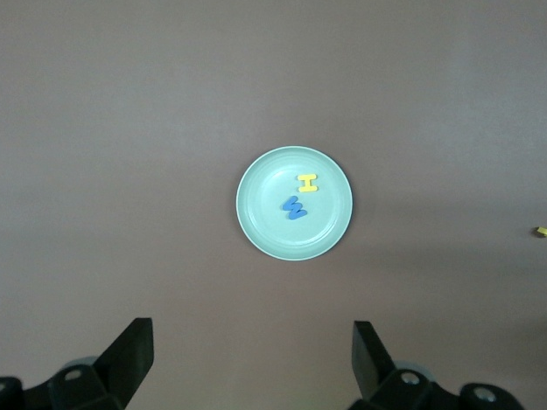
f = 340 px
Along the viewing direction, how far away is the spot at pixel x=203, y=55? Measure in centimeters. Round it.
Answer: ~59 centimeters.
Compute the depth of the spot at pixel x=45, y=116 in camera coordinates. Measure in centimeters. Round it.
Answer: ~62 centimeters.
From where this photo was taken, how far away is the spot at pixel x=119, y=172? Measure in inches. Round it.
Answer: ~25 inches.
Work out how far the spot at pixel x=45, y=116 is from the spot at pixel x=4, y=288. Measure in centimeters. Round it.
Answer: ~36 centimeters.
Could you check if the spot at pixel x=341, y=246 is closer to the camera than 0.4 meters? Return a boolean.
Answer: False
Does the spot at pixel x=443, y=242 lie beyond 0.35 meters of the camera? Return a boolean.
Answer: True
